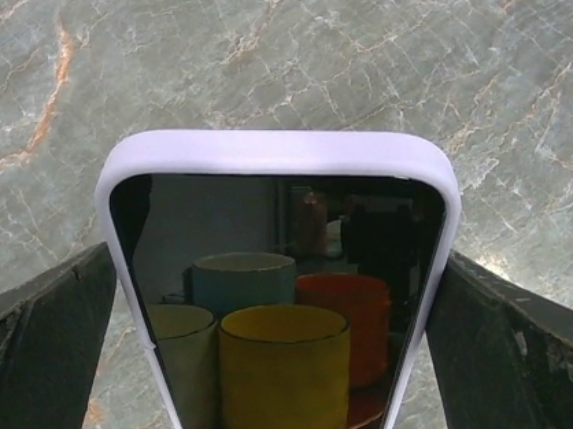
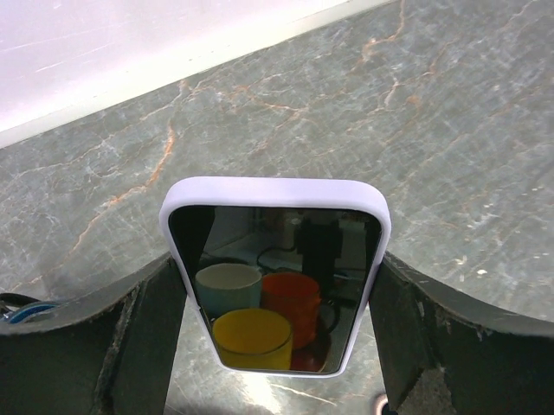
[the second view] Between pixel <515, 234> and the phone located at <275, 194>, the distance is 38 cm.
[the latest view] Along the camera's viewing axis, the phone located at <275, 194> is 10 cm out.
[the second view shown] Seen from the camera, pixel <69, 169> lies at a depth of 40 cm.
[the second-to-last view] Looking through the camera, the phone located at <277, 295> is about 13 cm away.
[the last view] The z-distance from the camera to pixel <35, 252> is 38 cm.
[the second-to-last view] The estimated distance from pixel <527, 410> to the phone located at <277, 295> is 6 cm.
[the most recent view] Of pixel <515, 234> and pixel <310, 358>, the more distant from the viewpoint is pixel <515, 234>.
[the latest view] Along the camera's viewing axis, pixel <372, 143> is 40 cm out.
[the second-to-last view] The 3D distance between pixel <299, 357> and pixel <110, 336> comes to 18 cm.
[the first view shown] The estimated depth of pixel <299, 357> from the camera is 15 cm.
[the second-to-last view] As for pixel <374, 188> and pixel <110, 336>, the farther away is pixel <110, 336>.
